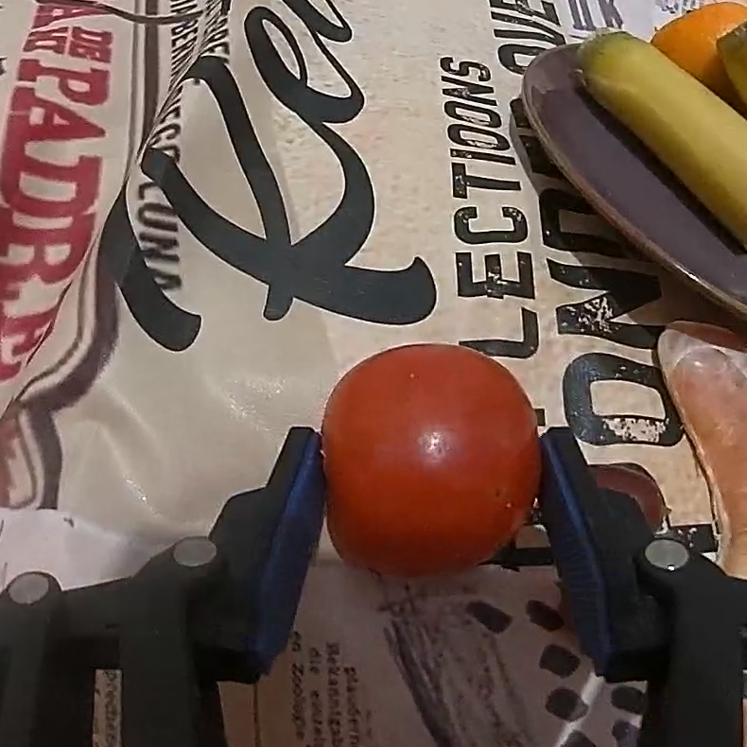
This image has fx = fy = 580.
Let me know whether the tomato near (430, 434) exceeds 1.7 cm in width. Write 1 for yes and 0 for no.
1
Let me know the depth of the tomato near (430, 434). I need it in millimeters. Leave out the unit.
102
